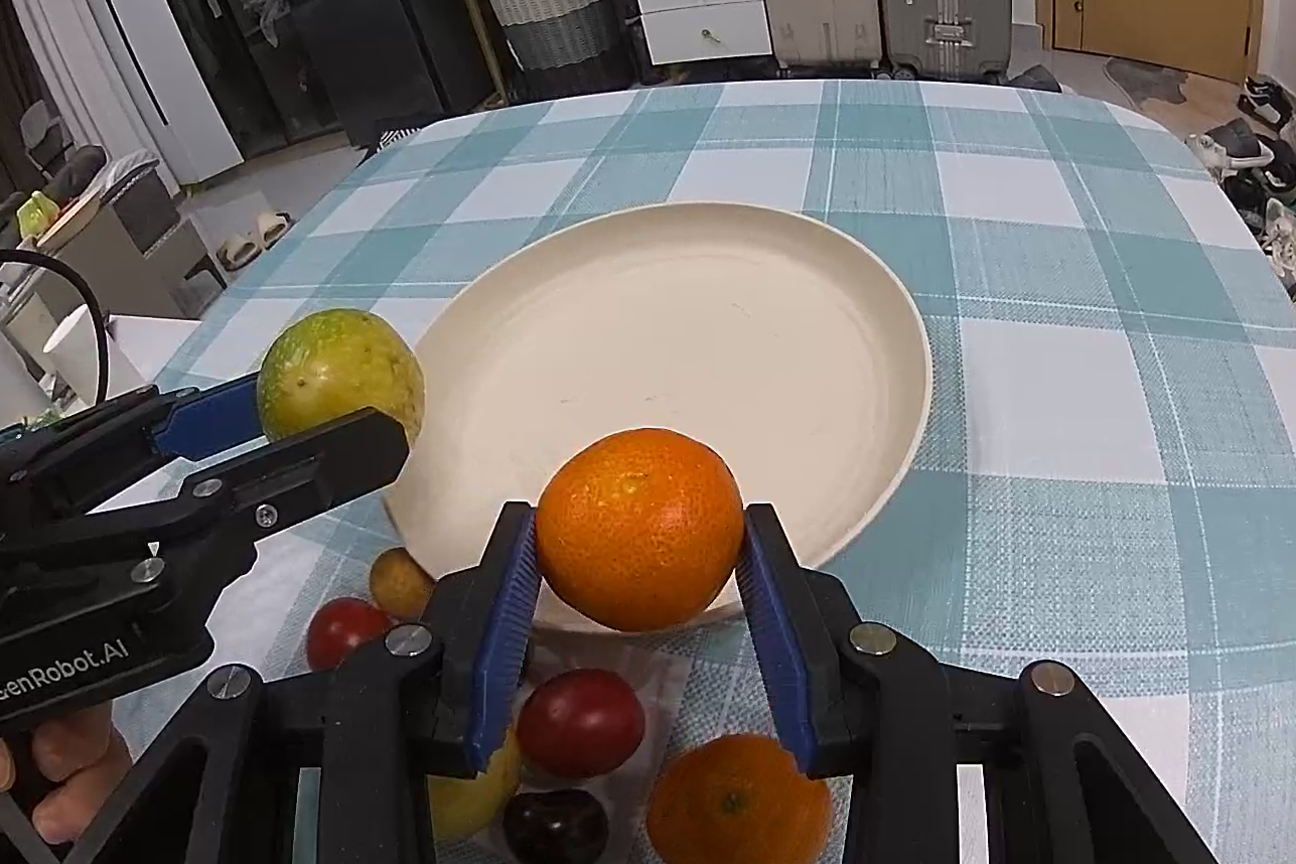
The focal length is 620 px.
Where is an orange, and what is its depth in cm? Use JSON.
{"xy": [637, 529], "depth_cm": 10.2}
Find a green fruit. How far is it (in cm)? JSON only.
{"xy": [341, 371], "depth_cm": 13.7}
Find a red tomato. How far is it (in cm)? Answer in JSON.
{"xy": [582, 723], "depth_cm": 13.0}
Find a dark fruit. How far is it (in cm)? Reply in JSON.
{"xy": [555, 834], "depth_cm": 11.2}
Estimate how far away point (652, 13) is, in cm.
176.8
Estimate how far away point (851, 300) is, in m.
0.231
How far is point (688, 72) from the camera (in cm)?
191.9
